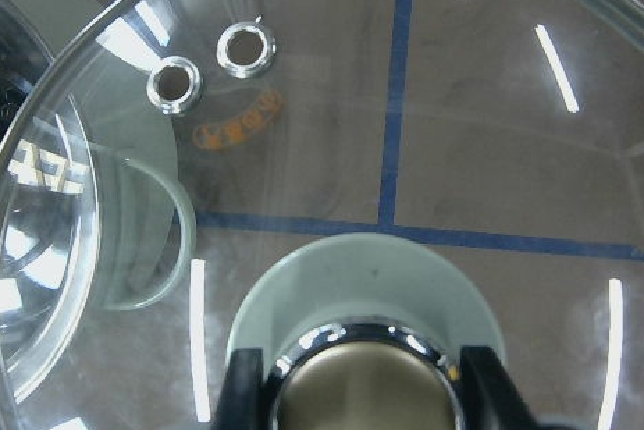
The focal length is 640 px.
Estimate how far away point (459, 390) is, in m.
0.132
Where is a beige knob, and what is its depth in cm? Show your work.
Position in the image: (366, 411)
Endpoints: (278, 410), (454, 410)
Span in pixels = 454 - 278 = 176 px
Physical span ≈ 3.5 cm
Depth = focal length · physical span / span in pixels = 640 · 3.5 / 176 = 12.7 cm
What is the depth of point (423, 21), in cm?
33.2
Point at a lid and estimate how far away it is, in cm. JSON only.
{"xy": [427, 82], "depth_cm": 34.9}
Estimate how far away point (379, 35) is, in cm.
33.9
